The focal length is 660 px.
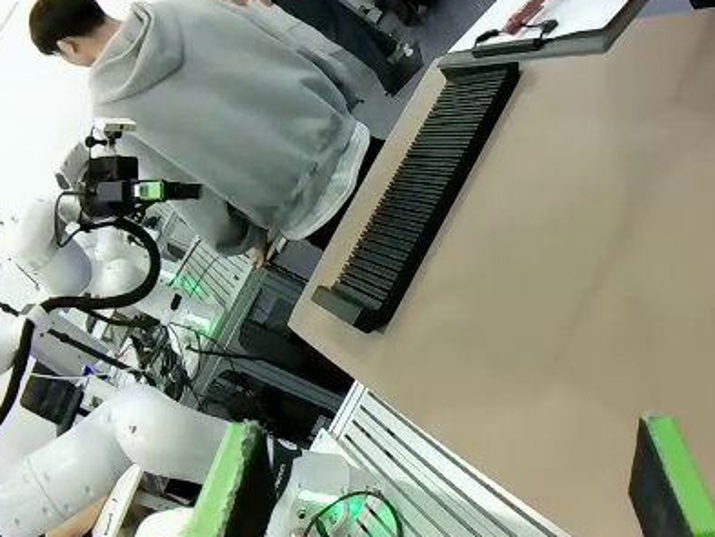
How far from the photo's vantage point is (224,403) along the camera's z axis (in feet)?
7.395

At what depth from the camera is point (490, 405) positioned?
68.7 cm

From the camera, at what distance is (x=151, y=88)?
1.481 m

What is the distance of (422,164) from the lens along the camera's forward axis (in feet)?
3.357

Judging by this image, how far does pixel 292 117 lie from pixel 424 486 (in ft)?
3.358

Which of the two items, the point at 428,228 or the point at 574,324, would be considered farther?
the point at 428,228

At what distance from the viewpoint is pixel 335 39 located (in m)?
3.722

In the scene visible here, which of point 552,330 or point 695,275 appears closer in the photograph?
point 695,275

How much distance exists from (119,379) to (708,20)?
2522mm

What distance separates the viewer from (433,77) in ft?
3.957

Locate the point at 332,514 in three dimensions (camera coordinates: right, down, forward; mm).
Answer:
(-48, 405, 1033)

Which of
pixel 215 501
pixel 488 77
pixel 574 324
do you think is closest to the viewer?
pixel 215 501

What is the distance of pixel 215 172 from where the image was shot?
1600mm

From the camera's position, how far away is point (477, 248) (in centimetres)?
83.7

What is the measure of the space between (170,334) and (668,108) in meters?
1.797

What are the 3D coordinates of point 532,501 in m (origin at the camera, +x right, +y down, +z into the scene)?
(0.161, 0.222, 0.578)

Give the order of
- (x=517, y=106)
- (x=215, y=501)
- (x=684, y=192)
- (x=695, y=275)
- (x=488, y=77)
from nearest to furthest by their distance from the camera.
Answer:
(x=215, y=501) → (x=695, y=275) → (x=684, y=192) → (x=517, y=106) → (x=488, y=77)

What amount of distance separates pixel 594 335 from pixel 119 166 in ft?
2.280

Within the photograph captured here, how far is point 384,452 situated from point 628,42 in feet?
2.389

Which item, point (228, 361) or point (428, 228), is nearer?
point (428, 228)

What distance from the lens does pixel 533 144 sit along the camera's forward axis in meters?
0.838

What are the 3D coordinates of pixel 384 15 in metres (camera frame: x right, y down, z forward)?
(0.162, -1.724, 4.243)

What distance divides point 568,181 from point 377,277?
0.334m
